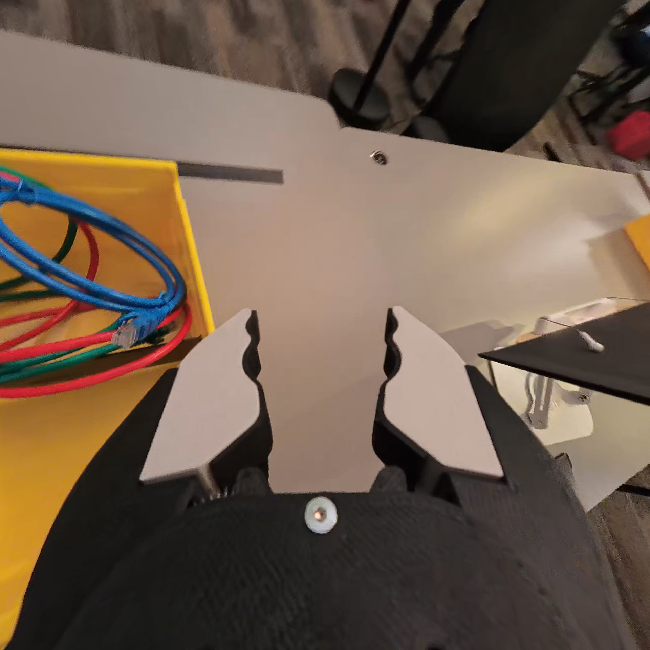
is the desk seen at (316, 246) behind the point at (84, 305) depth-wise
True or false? true
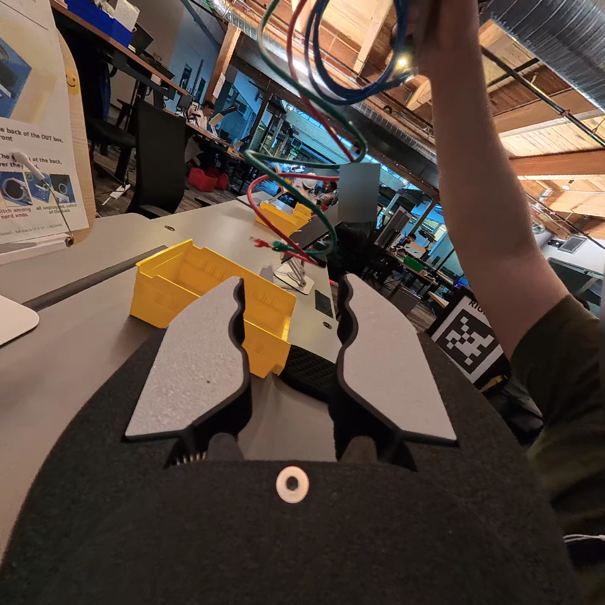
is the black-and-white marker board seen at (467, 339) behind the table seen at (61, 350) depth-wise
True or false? true
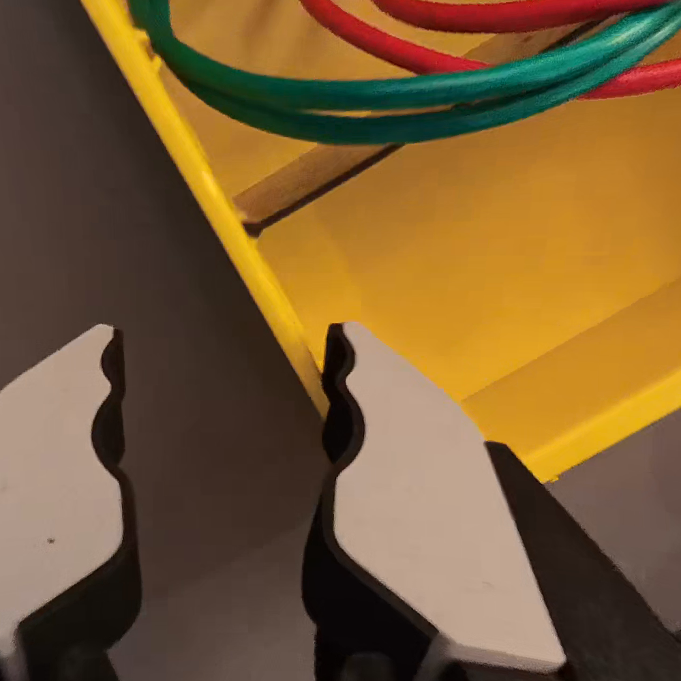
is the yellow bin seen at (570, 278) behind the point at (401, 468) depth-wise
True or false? true
